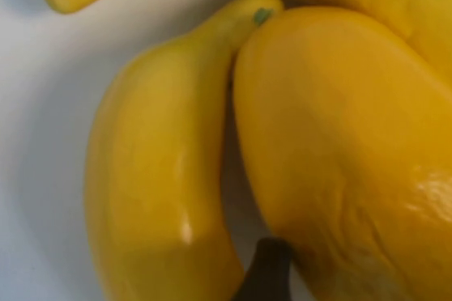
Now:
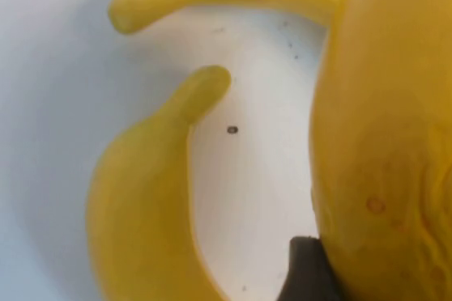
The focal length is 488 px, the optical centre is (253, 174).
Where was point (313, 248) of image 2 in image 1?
on the gripper
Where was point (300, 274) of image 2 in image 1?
on the gripper
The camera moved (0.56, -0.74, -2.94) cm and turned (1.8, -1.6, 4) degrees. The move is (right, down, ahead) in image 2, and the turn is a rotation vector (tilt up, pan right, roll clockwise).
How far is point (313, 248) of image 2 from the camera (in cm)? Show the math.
In image 1: it moves with the camera, so can't triangulate
Depth: about 10.7 cm
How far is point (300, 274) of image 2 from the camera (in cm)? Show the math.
In image 1: it moves with the camera, so can't triangulate
Depth: about 9.5 cm
